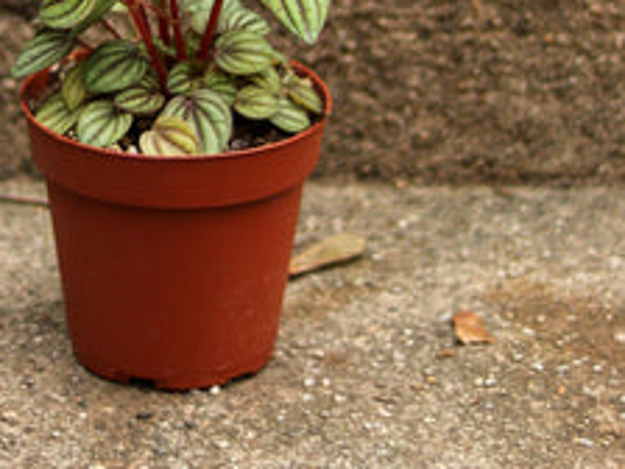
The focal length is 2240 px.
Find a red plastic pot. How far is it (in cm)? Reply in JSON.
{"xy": [174, 252], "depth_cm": 68.4}
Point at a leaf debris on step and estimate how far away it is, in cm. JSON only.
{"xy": [327, 255], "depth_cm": 78.3}
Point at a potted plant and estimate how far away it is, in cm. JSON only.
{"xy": [171, 48], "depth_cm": 70.9}
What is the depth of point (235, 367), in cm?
70.5
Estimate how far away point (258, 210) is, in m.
0.69
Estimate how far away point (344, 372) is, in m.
0.71
